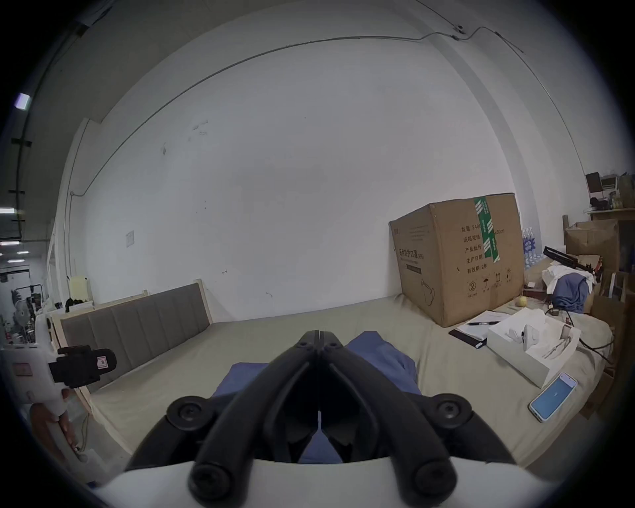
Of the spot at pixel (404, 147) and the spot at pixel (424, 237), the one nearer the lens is the spot at pixel (424, 237).
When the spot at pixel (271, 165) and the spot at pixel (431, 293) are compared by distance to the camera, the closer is the spot at pixel (431, 293).
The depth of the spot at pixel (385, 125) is 116.2 cm.
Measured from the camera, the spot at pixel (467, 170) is 110.6 cm away.
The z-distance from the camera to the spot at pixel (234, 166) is 130.6 cm.
